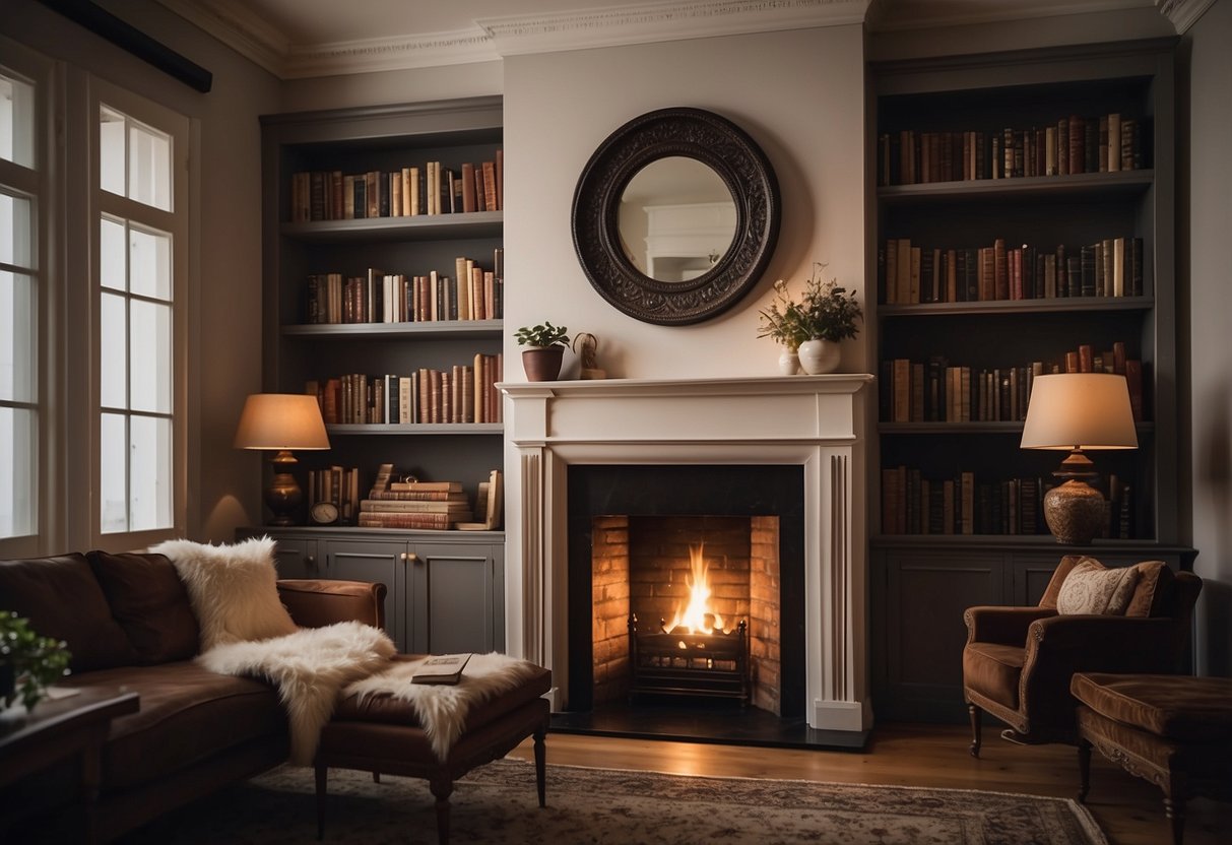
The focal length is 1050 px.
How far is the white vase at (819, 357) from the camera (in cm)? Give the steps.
Opposite edges: (797, 356), (841, 356)
Real size ≈ 17.9 cm
Apparent size = 841 - 797 = 44 px
Depth = focal length · real size / apparent size = 1050 · 17.9 / 44 = 427.2 cm
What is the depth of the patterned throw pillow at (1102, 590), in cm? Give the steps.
Opposite edges: (1060, 587), (1135, 586)
Real size ≈ 27.0 cm
Apparent size = √((1135 - 1060)² + (587 - 586)²) = 75 px
Depth = focal length · real size / apparent size = 1050 · 27.0 / 75 = 378.0 cm
